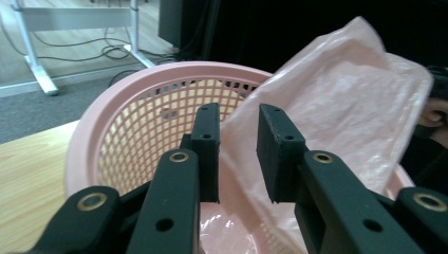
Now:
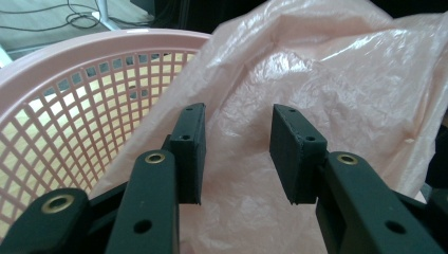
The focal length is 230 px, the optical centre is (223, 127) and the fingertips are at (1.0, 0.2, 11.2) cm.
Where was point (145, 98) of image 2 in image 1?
[174, 119]
